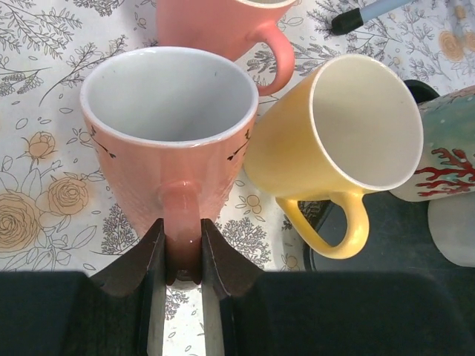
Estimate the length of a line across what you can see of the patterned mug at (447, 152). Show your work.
Real size ≈ 8.4 cm
Endpoints: (447, 95), (447, 196)
Apparent size = 196 − 95 = 101 px
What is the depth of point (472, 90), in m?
0.241
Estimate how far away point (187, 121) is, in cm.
18.7
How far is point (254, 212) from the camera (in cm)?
26.0
